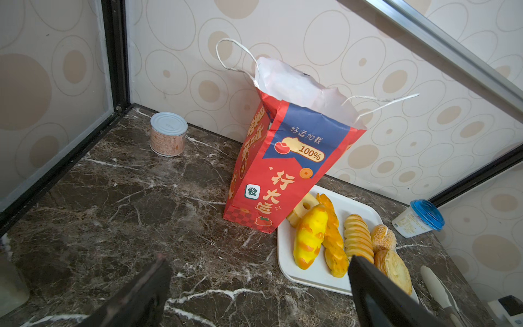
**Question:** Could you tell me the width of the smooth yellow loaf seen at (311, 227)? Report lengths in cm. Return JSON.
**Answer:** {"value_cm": 5.6}

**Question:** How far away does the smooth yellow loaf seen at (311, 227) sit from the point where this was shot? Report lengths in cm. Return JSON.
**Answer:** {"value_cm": 36.8}

